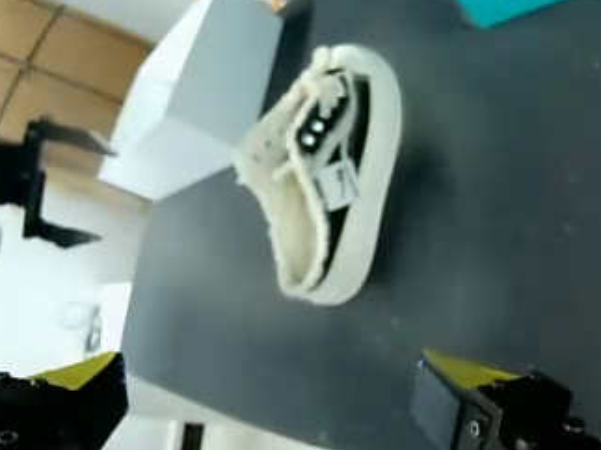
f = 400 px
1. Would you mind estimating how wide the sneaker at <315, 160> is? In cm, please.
Approx. 13.8 centimeters
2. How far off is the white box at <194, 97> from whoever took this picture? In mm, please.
Approx. 514 millimeters
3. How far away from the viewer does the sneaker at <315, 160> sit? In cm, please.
Approx. 30.7 centimeters
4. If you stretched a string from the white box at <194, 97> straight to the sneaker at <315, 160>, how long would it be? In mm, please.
Approx. 278 millimeters
